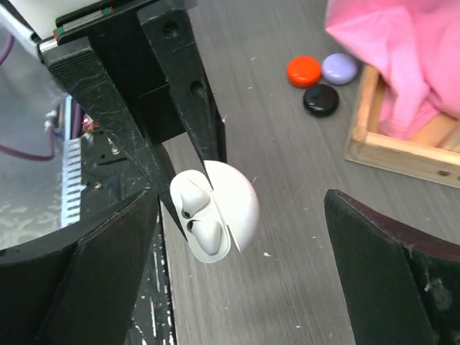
- What's the grasp width for the earbud at [195, 197]?
- Approximately 12 mm
- distance camera the earbud at [195, 197]
- Approximately 150 mm
